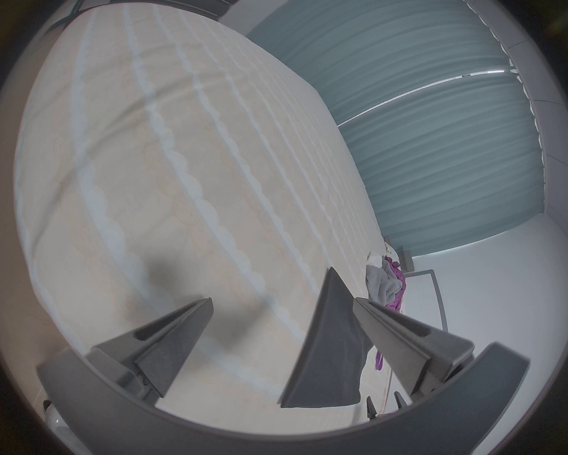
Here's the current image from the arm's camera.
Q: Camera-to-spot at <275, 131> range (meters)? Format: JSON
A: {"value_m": 0.263}
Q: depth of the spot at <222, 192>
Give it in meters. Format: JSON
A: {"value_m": 0.149}
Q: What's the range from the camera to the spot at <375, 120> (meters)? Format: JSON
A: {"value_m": 1.083}
